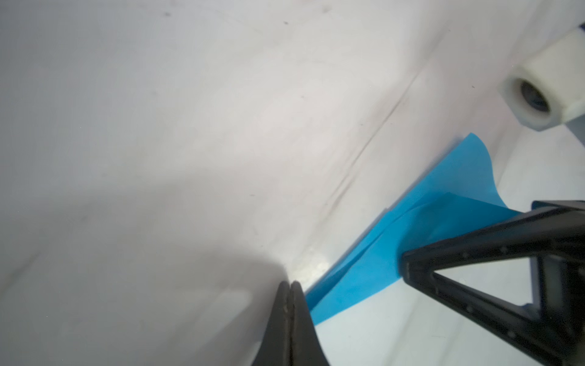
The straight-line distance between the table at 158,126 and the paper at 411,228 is 15 cm.
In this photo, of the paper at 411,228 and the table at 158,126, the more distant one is the paper.
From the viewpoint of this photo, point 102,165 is 7 cm away.
